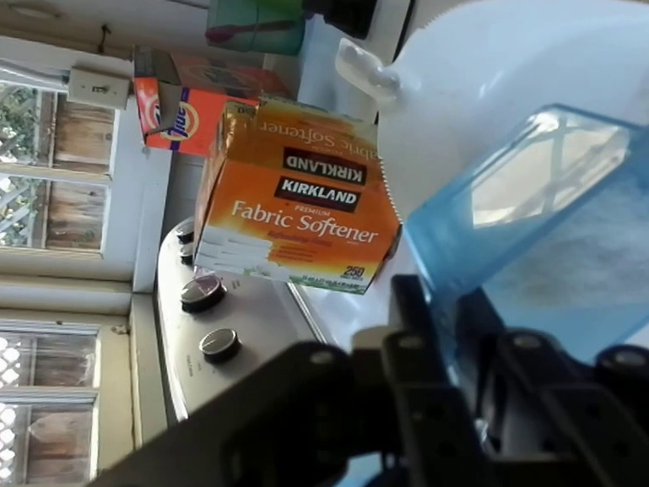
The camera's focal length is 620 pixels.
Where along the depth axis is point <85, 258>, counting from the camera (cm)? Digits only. 142.3
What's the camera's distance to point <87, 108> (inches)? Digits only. 61.1
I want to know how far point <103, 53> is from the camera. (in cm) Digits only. 127.9
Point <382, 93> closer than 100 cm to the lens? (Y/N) Y.
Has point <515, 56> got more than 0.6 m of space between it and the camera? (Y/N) N.
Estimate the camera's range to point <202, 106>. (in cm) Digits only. 87.3
